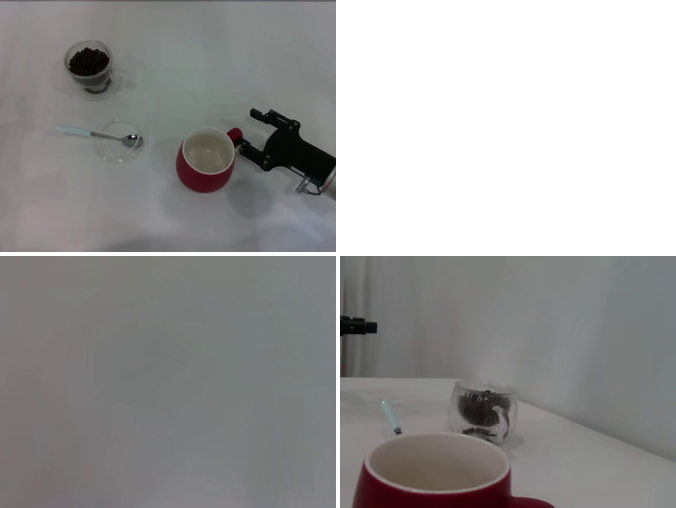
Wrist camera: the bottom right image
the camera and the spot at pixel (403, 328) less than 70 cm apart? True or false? false
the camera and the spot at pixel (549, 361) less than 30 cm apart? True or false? false
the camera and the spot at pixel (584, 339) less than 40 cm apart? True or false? false
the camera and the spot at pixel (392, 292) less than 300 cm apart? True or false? true
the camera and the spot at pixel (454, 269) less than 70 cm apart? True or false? false
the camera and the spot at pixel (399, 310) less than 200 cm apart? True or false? true
